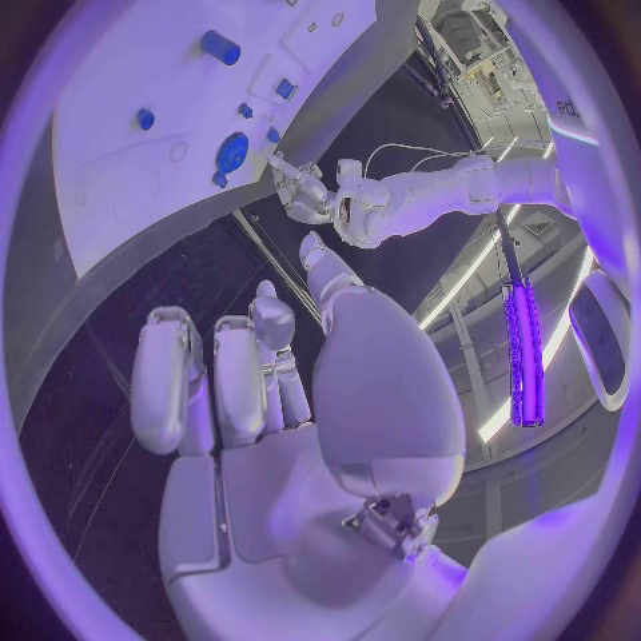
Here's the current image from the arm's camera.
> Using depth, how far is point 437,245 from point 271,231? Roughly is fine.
116 cm.
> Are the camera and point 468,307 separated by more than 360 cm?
No.
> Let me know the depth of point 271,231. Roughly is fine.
100 cm.
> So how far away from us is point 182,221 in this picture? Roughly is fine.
24 cm.
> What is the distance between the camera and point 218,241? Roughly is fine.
75 cm.
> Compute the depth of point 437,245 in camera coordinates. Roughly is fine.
110 cm.
